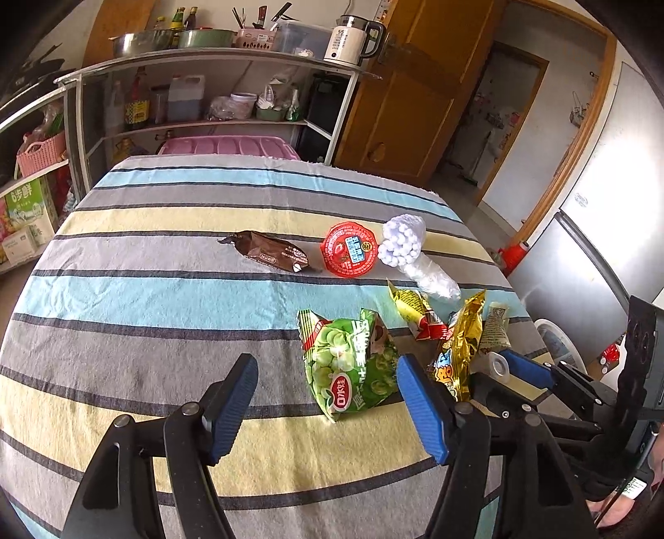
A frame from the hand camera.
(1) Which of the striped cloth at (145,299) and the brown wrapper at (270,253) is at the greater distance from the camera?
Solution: the brown wrapper
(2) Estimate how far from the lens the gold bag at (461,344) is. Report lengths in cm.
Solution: 14.7 cm
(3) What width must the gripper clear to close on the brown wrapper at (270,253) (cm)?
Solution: 2.2 cm
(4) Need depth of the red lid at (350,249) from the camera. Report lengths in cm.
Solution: 20.5 cm
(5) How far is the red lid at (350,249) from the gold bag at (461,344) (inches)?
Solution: 4.4 in
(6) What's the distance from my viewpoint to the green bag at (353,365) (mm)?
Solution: 130 mm
